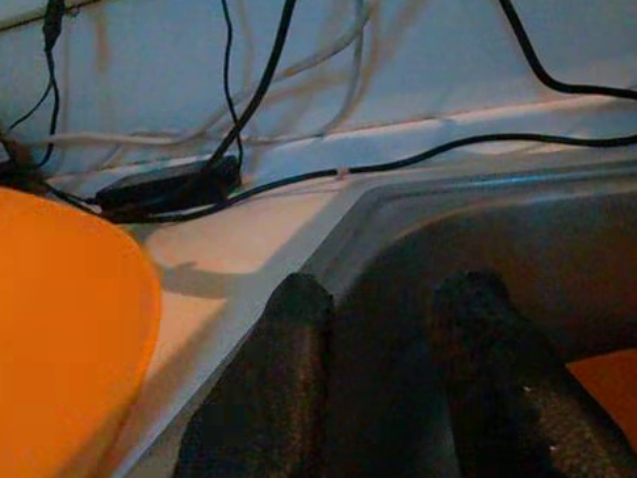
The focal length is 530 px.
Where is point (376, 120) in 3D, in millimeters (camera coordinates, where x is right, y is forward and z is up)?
(52, 471, 107)

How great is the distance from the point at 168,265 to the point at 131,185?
16.3 cm

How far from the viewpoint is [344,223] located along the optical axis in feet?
1.227

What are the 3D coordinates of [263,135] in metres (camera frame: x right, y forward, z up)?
(-0.053, 0.517, 0.100)

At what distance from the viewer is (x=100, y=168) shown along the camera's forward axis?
1.991 ft

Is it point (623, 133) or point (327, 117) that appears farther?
point (327, 117)

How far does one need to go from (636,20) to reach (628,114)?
0.218 ft

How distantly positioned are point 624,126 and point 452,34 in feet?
0.493

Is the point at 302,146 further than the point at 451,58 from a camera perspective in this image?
Yes

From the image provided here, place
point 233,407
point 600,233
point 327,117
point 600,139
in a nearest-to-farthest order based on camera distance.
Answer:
point 233,407 → point 600,233 → point 600,139 → point 327,117

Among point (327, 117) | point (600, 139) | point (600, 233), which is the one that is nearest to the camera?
point (600, 233)

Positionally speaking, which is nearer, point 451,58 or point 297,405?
point 297,405

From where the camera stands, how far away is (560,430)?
59 mm

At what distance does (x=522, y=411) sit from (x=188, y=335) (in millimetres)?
234

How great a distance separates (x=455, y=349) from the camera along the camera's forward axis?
81mm

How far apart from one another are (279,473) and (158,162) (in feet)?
1.818

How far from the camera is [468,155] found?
434 millimetres

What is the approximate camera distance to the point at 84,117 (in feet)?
1.921

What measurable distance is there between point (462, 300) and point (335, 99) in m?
0.412

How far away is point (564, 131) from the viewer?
0.401 m

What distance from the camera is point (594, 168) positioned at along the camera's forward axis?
351mm

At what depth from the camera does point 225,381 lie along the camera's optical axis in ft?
0.234

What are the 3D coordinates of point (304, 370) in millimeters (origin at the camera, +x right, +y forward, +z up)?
(-2, 71, -18)
